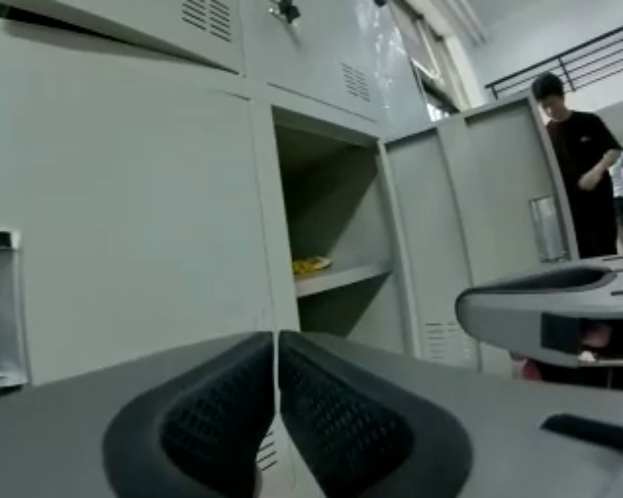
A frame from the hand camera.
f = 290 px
how much behind pixel 40,91 is pixel 473,30
A. 9.820 m
B. 5.006 m
=> B
Which is nearer to us in this shot, pixel 359,91 or pixel 18,242?
A. pixel 18,242
B. pixel 359,91
=> A
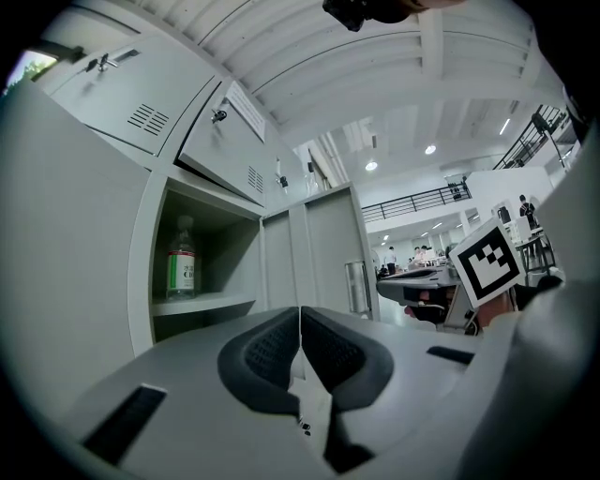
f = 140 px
how much behind pixel 297,339 is pixel 341,197
A. 0.176 m
B. 0.112 m
=> A
Which is nearer to us in this shot, the bottle at 181,268 or pixel 274,357?
A. the bottle at 181,268
B. pixel 274,357
=> B
